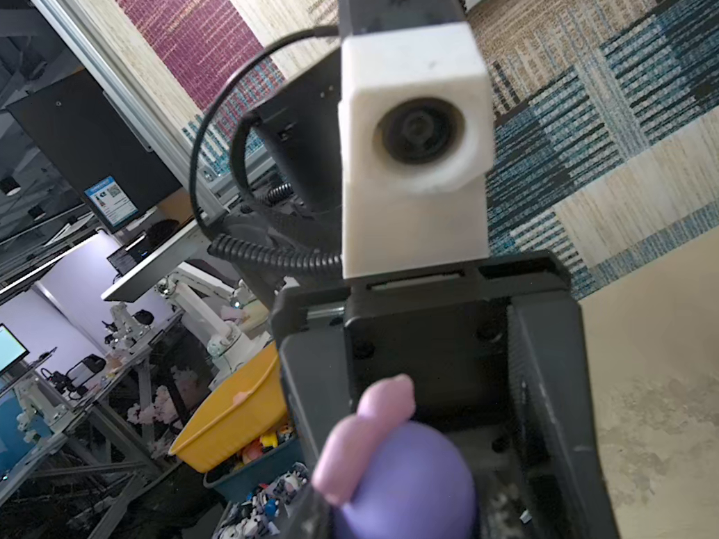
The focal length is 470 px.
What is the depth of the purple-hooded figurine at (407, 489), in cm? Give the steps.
Real span ≈ 2.5 cm
Opposite edges: (333, 514), (468, 470)
Span in pixels = √((468 − 333)² + (514 − 470)²) = 142 px
Depth = focal length × real span ÷ span in pixels = 470 × 2.5 ÷ 142 = 8.3 cm
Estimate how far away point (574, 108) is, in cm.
62.0
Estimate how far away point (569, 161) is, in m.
0.647
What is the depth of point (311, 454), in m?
0.116
